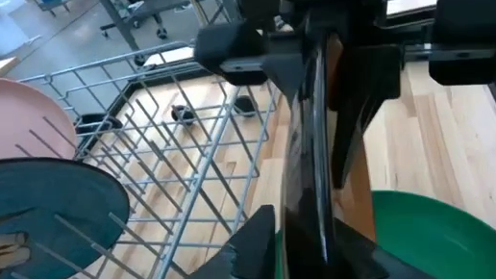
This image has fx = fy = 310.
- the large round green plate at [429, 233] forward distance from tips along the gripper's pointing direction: 17 centimetres
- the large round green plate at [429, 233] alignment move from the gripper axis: 15 centimetres right, 11 centimetres down
